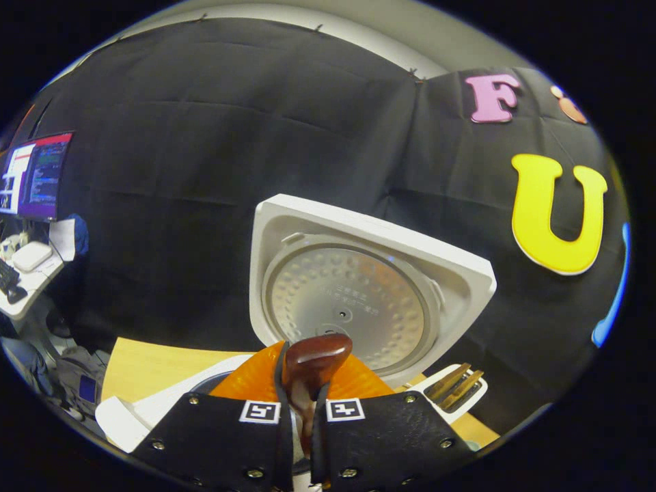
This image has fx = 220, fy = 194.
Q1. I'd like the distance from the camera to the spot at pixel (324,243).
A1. Looks like 18.2 centimeters.

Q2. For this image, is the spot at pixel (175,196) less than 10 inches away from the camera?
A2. No

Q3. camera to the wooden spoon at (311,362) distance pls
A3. 8.1 centimeters or so.

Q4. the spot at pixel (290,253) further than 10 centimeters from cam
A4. Yes

